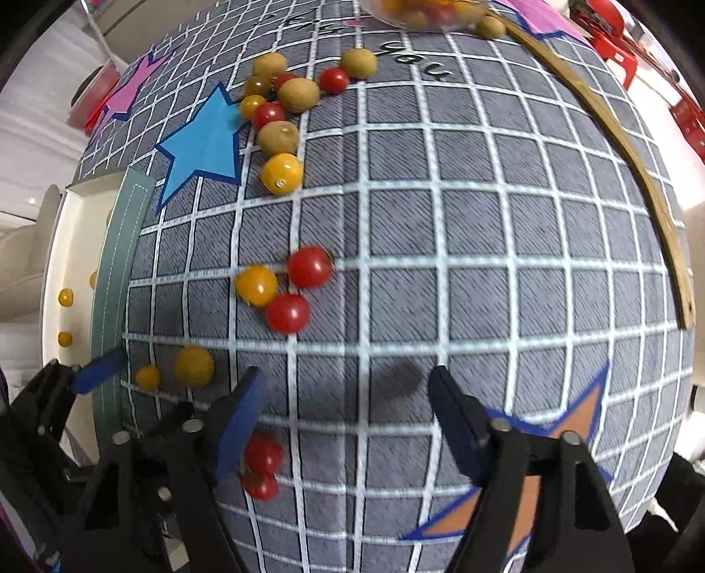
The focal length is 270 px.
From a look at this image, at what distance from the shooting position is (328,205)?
144 millimetres

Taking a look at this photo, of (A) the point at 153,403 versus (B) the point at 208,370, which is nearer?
(B) the point at 208,370

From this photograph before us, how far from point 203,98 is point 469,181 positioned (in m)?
0.244

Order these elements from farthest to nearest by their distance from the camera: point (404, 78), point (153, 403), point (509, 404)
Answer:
point (153, 403) > point (404, 78) > point (509, 404)

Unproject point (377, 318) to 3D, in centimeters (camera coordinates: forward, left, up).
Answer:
(13.5, -1.6, -0.9)

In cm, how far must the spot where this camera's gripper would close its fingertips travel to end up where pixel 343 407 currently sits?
2.1

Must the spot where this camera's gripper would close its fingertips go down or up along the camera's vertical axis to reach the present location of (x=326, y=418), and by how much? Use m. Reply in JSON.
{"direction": "down", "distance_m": 0.027}

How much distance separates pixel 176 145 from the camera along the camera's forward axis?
176mm

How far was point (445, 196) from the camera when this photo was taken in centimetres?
13.2

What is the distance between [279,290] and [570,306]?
0.167 m

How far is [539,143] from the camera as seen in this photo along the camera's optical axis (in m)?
0.120

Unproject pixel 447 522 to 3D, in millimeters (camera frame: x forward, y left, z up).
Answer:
(117, -63, -138)

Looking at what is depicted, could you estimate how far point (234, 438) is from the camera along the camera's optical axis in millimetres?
76

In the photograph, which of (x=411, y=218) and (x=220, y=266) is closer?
(x=411, y=218)

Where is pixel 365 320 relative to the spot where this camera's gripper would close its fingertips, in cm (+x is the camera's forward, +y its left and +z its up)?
(0.7, -0.9, 2.7)

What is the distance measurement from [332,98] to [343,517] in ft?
0.906

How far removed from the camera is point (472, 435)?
6.9cm

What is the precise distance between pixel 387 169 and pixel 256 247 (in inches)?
3.47

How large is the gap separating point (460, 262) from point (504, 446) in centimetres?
9.3

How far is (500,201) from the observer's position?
12.6cm

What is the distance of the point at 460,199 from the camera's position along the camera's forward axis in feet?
0.428

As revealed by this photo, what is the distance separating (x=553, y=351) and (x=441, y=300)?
0.073 metres

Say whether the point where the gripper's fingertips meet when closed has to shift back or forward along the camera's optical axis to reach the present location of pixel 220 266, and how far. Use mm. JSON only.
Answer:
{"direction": "forward", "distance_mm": 26}

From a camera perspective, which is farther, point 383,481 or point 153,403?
point 153,403

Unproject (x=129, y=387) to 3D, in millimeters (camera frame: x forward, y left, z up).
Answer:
(170, 188, -75)

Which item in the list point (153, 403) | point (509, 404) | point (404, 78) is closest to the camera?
point (509, 404)

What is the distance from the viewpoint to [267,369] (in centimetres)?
14.5
